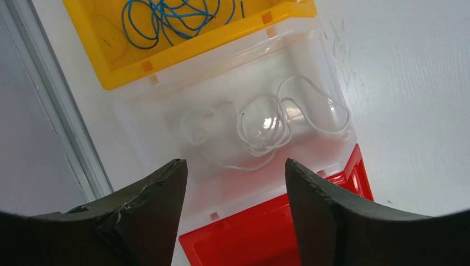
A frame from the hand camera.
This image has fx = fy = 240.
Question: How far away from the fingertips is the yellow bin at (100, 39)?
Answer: around 12.9 cm

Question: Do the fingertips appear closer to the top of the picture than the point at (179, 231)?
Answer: yes

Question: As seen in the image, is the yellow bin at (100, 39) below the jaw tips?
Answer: no

